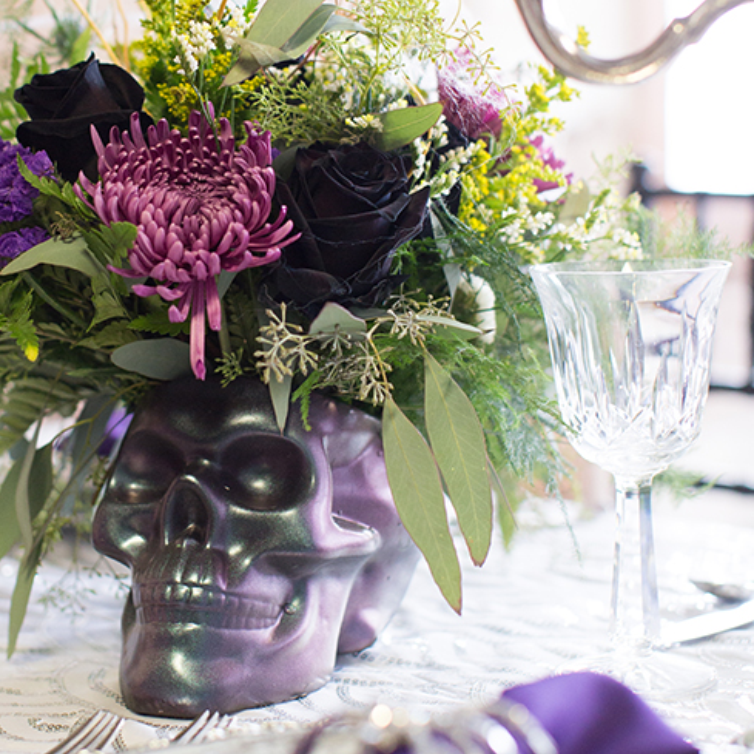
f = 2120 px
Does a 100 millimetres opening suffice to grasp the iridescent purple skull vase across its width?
no
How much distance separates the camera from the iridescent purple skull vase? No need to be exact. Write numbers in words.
nine hundred seventy-five millimetres
